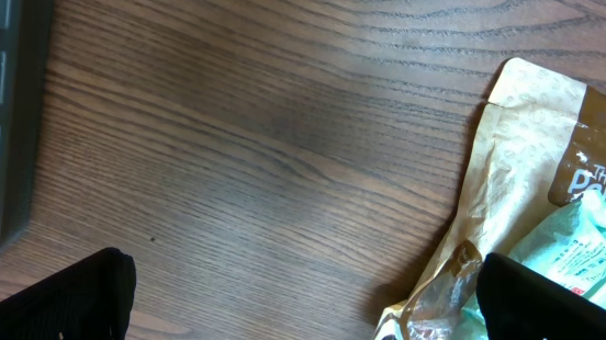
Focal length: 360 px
Query: Sliding the camera sideways to centre the beige-and-brown snack bag at <561, 144>, which way should it move, left or right?
Result: right
Query: To keep clear of the green packet at <588, 252>, which way should the gripper head, right or left, from the camera's view?
Result: left
